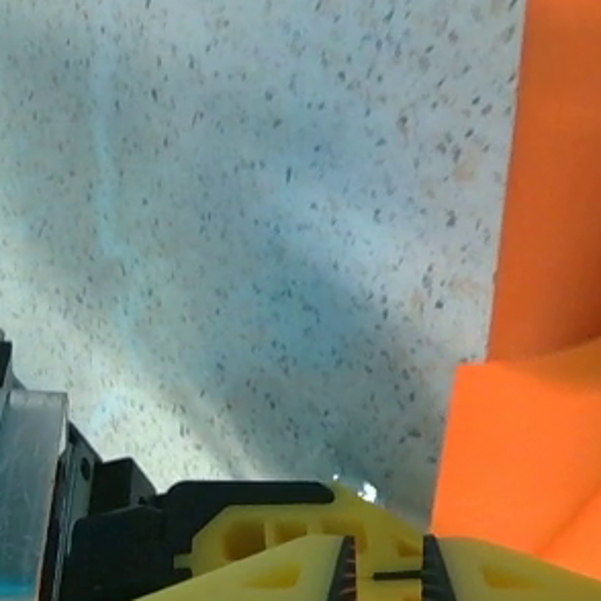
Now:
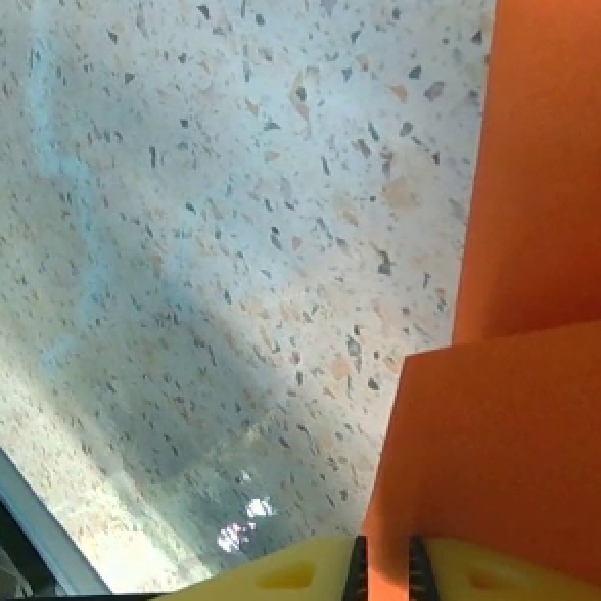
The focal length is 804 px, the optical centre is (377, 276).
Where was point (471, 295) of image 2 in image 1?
[505, 221]
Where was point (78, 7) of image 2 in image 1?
[244, 79]
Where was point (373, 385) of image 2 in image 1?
[439, 305]
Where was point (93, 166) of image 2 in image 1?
[235, 189]
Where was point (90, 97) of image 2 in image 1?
[243, 139]
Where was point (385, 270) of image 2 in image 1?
[451, 223]
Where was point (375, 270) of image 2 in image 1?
[444, 225]
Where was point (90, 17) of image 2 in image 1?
[253, 85]
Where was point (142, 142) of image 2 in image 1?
[281, 165]
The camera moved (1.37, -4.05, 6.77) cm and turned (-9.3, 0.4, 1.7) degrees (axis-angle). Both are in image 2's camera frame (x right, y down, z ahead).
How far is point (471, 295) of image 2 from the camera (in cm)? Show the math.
Match in image 1: (505, 221)
Lens distortion: small
Without the rotation = (505, 221) rotated by (9.3, -0.4, -1.7) degrees = (499, 84)
Shift in y = 84 − 295 = -211 px
Pixels from centre = 84 − 276 = -192 px
Depth = (focal length × move down − pixels from centre × move ahead) ÷ shift = (804 × (-4.05) − (-192) × 6.77) ÷ (-211) = (-3256.2 − (-1299.84)) ÷ (-211) = -1956.36 ÷ (-211) = 9.3 cm
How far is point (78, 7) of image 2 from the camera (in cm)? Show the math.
Match in image 1: (244, 79)
Lens distortion: small
Without the rotation = (244, 79) rotated by (9.3, -0.4, -1.7) degrees = (223, -62)
Shift in x = 223 − 78 = 145 px
Pixels from centre = 223 − 377 = -154 px
Depth = (focal length × move right − pixels from centre × move ahead) ÷ shift = (804 × 1.37 − (-154) × 6.77) ÷ 145 = (1101.48 − (-1042.58)) ÷ 145 = 2144.06 ÷ 145 = 14.8 cm
